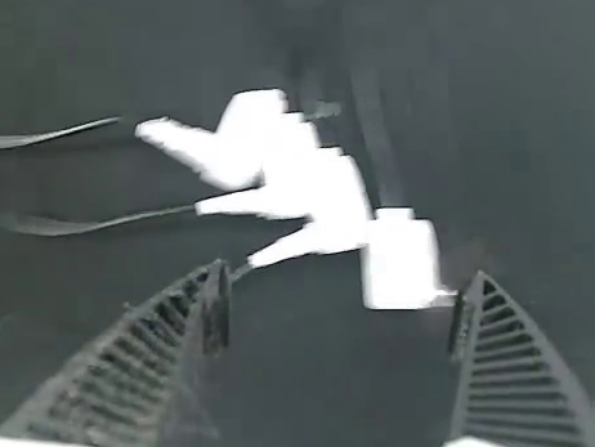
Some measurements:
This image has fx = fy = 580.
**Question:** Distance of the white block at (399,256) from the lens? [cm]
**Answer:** approx. 33.2 cm

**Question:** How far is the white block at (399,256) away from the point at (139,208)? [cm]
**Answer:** approx. 14.5 cm

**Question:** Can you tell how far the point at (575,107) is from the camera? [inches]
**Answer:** approx. 14.3 in

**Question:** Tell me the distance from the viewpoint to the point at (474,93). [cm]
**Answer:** approx. 35.0 cm

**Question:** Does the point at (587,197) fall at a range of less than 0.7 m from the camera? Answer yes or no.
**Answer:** yes

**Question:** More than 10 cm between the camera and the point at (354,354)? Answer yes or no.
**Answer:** yes

